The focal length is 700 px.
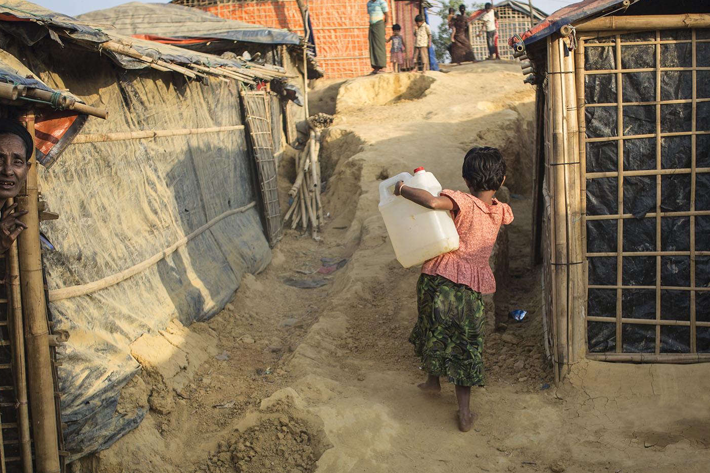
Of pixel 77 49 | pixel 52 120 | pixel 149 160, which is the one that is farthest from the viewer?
pixel 149 160

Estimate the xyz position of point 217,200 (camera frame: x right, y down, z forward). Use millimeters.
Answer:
(-1350, -355, 6804)

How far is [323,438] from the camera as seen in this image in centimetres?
401

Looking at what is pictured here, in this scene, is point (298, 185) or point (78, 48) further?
point (298, 185)

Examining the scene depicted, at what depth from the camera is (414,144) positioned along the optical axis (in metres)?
10.2

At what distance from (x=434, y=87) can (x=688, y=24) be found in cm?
932

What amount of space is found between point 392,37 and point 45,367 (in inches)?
541

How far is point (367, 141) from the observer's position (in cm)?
1049

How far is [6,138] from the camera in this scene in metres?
2.95

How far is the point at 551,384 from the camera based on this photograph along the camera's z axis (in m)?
4.59

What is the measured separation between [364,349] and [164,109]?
250cm

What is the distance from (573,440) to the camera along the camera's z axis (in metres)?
4.08

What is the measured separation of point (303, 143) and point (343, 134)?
4.25 ft

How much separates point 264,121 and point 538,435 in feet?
20.0

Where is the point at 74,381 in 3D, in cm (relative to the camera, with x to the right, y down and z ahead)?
(-141, 73, 351)

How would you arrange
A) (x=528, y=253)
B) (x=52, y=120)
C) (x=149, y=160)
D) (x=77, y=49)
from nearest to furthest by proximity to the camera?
(x=52, y=120)
(x=77, y=49)
(x=149, y=160)
(x=528, y=253)

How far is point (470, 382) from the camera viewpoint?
13.4 feet

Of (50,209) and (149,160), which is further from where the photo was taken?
(149,160)

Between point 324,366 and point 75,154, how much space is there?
7.32 feet

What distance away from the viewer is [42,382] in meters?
3.30

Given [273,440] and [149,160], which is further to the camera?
[149,160]

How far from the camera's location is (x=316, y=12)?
1791cm

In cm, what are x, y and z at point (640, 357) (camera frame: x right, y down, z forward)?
(179, 75, 446)
